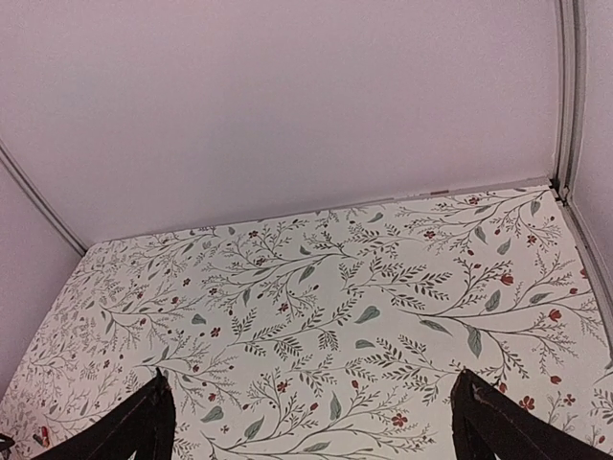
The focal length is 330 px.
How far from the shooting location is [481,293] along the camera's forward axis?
13.18 inches

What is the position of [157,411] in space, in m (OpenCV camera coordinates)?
(-0.046, 0.056, 0.081)

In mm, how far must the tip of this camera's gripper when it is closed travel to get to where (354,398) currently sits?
250

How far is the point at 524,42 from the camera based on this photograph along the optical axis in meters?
0.307

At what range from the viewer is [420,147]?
0.450 meters

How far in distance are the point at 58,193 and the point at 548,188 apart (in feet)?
3.481

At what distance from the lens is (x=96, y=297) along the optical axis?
2.015 ft

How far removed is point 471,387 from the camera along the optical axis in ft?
0.262

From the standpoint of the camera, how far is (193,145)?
521 mm

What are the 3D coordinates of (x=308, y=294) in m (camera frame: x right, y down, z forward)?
(0.001, 0.088, 0.428)

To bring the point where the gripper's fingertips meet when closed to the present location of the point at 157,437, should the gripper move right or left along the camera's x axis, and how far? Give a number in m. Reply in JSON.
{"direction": "left", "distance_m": 0.048}

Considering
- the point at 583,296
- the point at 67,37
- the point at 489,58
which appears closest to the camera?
the point at 583,296

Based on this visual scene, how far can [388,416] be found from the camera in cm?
27.8

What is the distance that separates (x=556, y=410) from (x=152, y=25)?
2.209 feet

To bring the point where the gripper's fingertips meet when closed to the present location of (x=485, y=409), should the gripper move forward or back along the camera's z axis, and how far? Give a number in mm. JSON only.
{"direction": "back", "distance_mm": 23}

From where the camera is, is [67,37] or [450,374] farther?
[67,37]

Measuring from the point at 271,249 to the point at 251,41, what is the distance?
0.315m

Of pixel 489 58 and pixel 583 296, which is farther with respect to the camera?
pixel 489 58

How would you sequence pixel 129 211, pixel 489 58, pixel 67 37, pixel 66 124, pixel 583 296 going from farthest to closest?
pixel 129 211
pixel 66 124
pixel 67 37
pixel 489 58
pixel 583 296

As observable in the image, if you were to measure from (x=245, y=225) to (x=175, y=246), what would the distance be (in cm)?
16.6

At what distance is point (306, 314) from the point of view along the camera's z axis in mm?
407

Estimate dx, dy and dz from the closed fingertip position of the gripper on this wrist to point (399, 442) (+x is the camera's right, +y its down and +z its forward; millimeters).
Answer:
(85, 150, 161)

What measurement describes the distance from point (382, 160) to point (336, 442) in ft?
1.261

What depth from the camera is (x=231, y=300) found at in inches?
18.52

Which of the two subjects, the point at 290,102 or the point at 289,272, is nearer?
the point at 290,102

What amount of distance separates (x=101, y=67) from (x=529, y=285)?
27.74 inches

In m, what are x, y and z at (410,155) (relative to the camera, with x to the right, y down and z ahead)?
(0.153, -0.108, 0.464)
